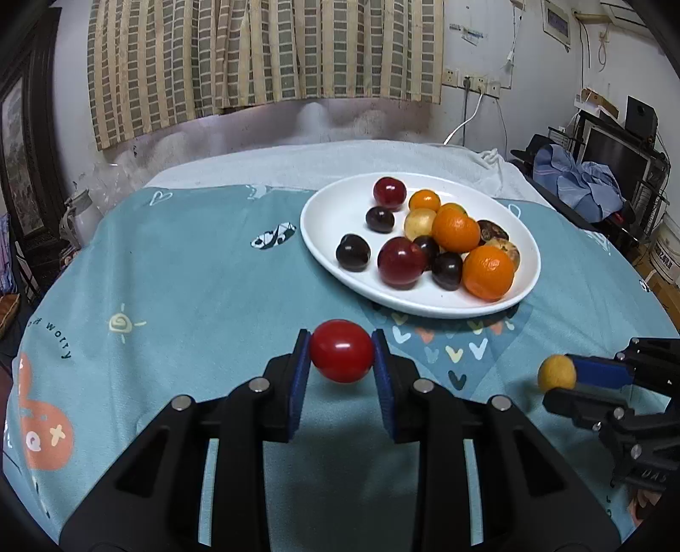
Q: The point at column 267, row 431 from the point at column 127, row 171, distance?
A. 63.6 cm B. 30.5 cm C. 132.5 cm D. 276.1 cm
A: C
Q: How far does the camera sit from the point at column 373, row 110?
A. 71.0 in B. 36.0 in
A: B
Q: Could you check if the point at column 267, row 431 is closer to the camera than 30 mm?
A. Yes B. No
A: B
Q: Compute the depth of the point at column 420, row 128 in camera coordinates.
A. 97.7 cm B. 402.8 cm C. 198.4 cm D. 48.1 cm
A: A
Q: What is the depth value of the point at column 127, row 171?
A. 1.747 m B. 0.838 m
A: B
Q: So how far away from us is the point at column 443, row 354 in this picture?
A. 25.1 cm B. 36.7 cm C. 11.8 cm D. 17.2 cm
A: D
